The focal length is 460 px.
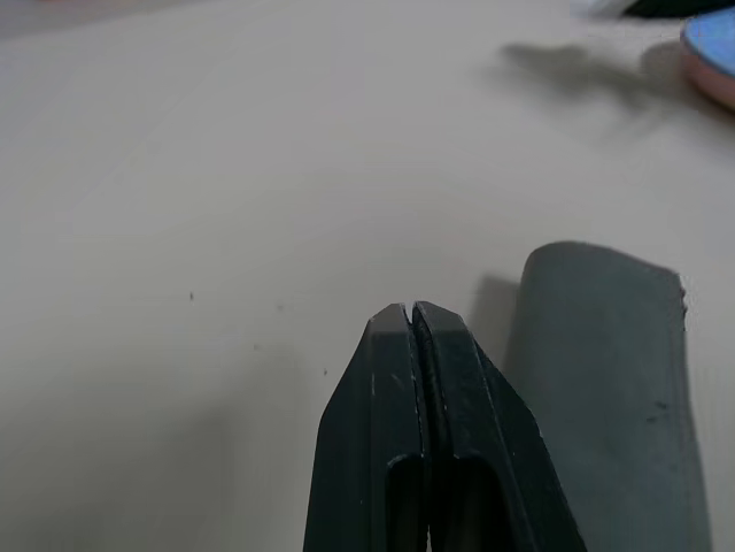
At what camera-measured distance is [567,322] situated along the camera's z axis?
0.501 ft

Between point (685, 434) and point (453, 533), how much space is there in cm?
11.1

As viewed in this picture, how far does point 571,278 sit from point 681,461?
65 millimetres

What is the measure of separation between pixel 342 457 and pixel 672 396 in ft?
0.41

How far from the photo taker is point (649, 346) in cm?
14.6

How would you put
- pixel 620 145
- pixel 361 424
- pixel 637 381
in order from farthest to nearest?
1. pixel 620 145
2. pixel 637 381
3. pixel 361 424

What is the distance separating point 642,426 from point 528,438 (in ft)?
0.30

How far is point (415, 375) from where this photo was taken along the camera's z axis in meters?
0.07

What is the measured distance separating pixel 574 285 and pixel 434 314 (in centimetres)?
10.0

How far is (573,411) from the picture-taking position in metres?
0.13

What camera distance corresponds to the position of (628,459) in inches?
4.86

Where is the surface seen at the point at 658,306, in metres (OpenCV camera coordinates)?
(0.102, 0.010, 0.156)

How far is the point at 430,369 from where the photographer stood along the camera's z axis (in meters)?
0.07

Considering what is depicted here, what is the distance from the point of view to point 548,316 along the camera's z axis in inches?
6.20

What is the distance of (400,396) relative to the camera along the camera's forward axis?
6.5 cm

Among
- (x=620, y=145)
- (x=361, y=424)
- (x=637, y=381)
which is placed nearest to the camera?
(x=361, y=424)

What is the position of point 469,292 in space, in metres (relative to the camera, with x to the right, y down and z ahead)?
(0.043, 0.006, 0.190)

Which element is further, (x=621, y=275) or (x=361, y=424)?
(x=621, y=275)

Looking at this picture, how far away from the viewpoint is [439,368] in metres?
0.07

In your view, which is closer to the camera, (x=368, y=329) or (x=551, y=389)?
(x=368, y=329)

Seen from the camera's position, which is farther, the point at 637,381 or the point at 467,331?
the point at 637,381

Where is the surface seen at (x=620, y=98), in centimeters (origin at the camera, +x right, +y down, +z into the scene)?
(18.4, -13.0, 32.4)
